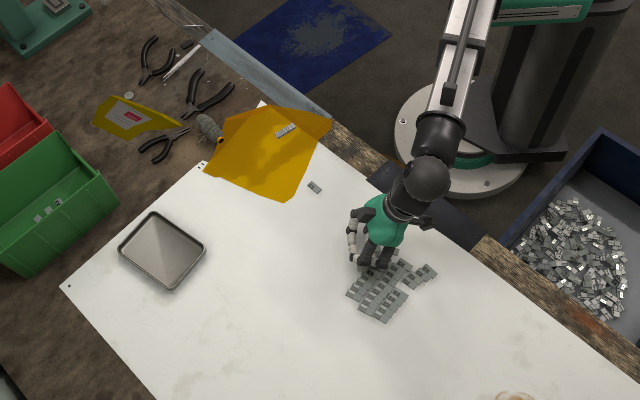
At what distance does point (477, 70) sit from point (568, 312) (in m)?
0.46

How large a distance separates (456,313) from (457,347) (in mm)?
62

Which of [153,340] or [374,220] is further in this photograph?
[153,340]

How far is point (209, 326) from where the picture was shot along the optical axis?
109.4cm

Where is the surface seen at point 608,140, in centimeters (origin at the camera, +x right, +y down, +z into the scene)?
(67.8, -14.0, 140.0)

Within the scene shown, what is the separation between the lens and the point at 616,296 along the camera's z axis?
137.0 centimetres

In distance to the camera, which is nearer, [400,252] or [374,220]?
[374,220]

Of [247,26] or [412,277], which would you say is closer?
[412,277]

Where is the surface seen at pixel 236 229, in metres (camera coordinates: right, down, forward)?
(-0.166, 0.059, 1.182)

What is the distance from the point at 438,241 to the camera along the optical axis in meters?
1.14

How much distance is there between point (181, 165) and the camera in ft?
4.14

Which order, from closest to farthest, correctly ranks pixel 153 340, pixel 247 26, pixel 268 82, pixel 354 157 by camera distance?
1. pixel 153 340
2. pixel 354 157
3. pixel 268 82
4. pixel 247 26

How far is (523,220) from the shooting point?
1.31m

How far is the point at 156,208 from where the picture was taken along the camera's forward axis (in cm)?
121.5

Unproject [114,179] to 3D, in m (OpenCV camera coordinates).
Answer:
(-0.433, -0.043, 1.255)

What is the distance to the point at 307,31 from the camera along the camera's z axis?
2408mm

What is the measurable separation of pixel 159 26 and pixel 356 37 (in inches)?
43.05

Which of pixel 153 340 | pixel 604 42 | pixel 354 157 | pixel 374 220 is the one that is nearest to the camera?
pixel 374 220

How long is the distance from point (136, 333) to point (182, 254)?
6.64 inches

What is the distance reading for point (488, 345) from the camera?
41.23 inches

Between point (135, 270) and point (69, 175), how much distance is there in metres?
0.28

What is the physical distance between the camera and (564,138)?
192.5 centimetres

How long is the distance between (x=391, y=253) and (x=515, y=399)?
319 millimetres
